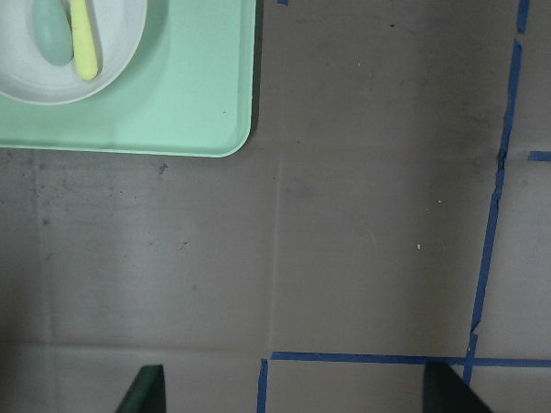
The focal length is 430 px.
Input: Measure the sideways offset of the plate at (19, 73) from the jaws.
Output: The left-right offset of the plate at (19, 73) with respect to the end effector is 10 in to the left.
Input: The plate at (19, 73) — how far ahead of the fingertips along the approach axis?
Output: Counting only the direction the gripper points, the plate at (19, 73) is ahead of the jaw tips by 11 in.
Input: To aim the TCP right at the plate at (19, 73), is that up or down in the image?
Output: For the fingers to point right at the plate at (19, 73), the wrist-cam view says move up.
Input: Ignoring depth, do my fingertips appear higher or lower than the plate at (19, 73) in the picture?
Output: The fingertips are lower in the picture.
